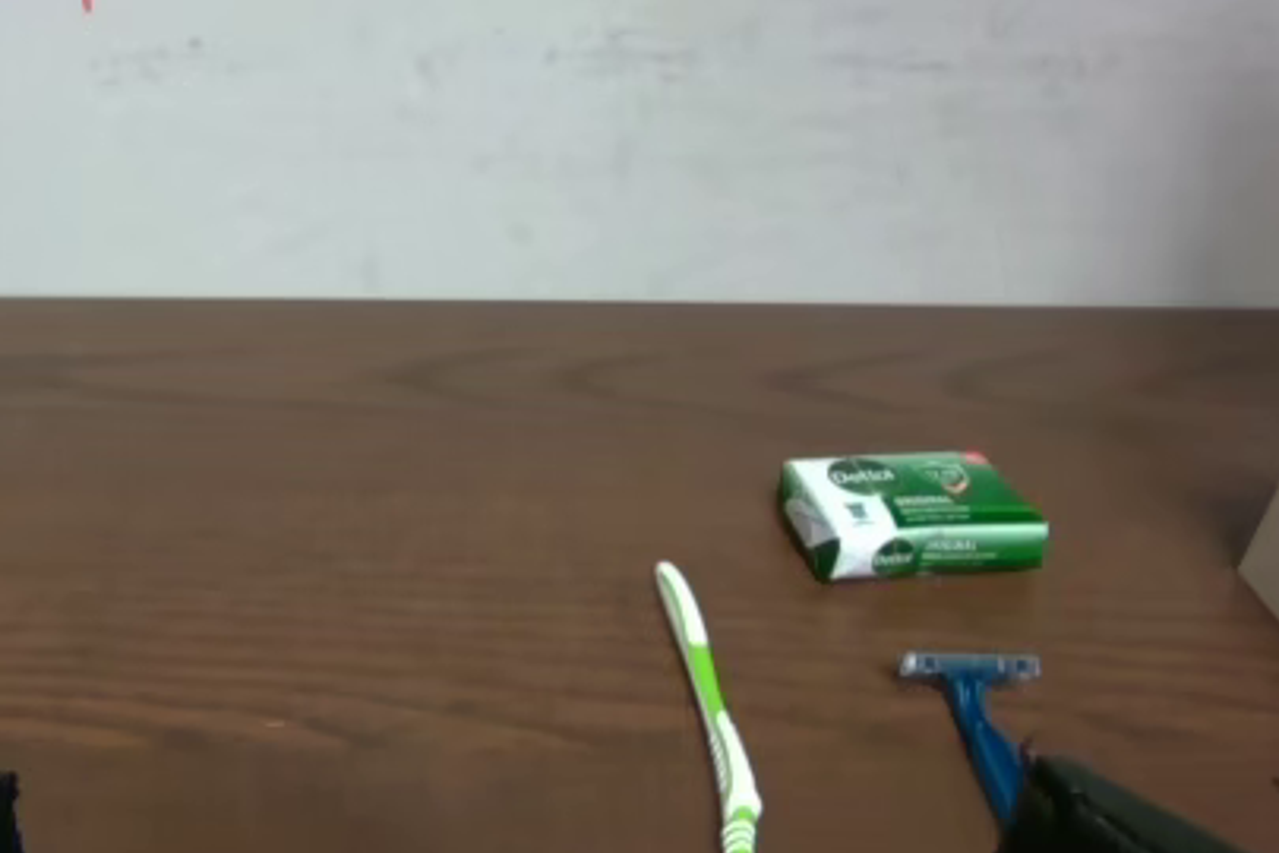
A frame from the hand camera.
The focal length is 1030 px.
Question: If you covered the half of the photo that does show the green-and-white Dettol soap packet at (917, 513), which half would stay visible, left or right?
[A] left [B] right
Answer: [A] left

Question: If we cropped this photo down to only its left half, would the green-and-white Dettol soap packet at (917, 513) still be in it?
[A] no [B] yes
Answer: [A] no

